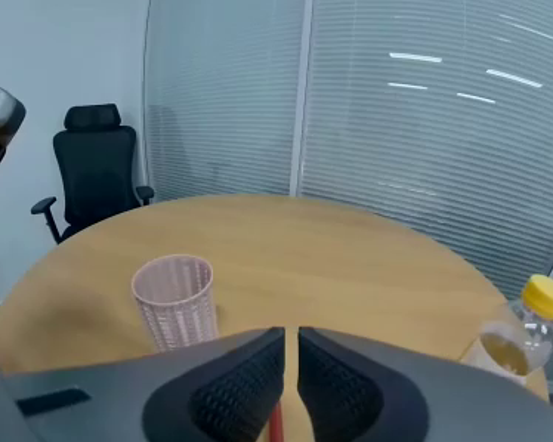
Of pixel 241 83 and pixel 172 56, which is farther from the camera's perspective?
pixel 172 56

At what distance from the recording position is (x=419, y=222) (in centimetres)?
73.8

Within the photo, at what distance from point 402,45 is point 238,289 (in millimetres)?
875

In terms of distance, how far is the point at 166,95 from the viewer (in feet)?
3.690

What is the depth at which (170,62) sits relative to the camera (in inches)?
40.88

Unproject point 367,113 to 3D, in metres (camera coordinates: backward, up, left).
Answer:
(-0.707, 0.380, -0.319)

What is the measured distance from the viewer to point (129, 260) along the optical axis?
396mm

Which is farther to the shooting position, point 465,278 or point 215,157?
point 215,157

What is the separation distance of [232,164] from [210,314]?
91.6cm

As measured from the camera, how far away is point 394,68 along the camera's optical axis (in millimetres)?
612

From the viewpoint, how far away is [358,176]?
0.797 metres

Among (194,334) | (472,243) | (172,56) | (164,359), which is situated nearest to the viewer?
(164,359)

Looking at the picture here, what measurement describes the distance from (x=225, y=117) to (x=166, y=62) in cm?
57.7

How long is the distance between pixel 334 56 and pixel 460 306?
2.771 ft

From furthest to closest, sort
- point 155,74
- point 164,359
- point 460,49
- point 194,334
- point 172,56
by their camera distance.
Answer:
point 155,74, point 172,56, point 460,49, point 194,334, point 164,359

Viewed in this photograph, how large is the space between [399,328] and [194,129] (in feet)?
3.955

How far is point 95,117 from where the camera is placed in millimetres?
1113

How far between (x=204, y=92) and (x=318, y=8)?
646 millimetres

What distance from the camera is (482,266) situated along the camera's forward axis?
2.142 ft

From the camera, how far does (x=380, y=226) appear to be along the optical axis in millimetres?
644

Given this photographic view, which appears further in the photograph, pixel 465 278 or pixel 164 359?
pixel 465 278

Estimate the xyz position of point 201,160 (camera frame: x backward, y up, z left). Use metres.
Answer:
(-1.140, 0.321, 0.399)

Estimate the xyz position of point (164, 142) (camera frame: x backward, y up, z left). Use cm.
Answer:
(-124.4, 47.2, 68.1)
